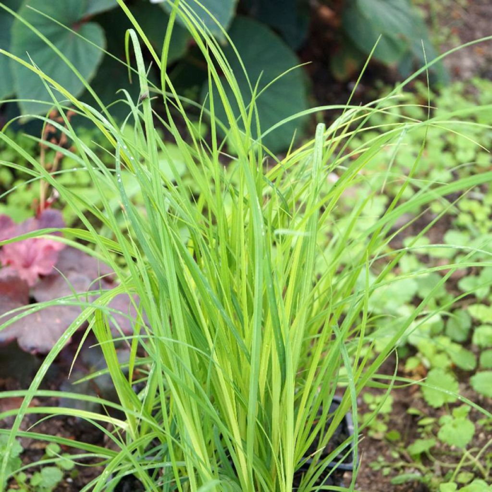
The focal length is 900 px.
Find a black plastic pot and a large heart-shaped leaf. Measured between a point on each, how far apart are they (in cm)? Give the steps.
Black plastic pot: pixel (333, 444), depth ≈ 67.2 cm
Large heart-shaped leaf: pixel (266, 69), depth ≈ 113.4 cm
Gap in the image plane ≈ 37.2 cm
Depth gap = 113.4 - 67.2 = 46.2 cm
Distance = sqrt(gap in the image plane^2 + depth gap^2) = sqrt(37.2^2 + 46.2^2) = 59.3 cm
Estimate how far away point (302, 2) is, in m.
1.237
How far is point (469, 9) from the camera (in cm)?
151.1
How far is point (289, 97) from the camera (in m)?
1.126
